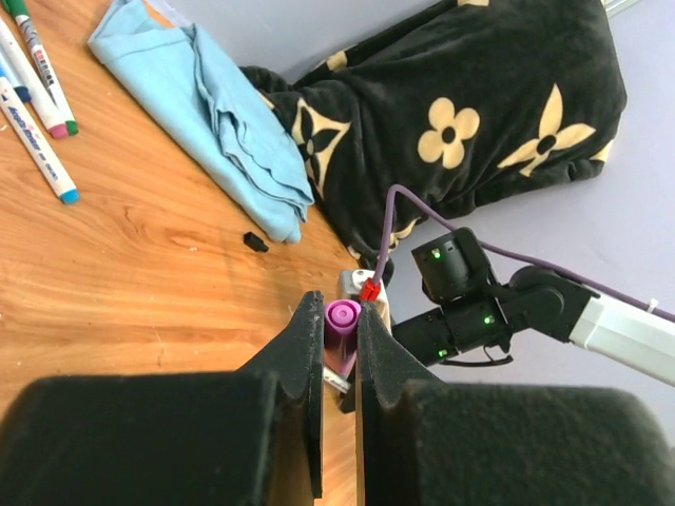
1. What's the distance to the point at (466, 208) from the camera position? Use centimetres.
78.1
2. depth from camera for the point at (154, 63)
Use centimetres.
41.7
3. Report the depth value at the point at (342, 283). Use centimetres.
42.5
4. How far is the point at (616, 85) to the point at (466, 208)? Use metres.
0.309
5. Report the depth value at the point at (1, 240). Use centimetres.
24.1
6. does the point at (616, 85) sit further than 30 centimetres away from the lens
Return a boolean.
true
